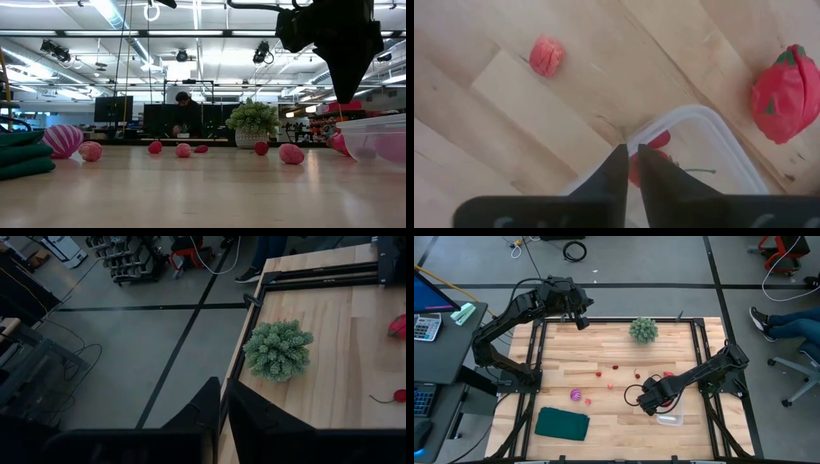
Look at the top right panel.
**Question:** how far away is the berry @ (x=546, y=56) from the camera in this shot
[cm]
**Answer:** 15.0cm.

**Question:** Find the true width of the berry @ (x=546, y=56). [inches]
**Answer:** 0.9in.

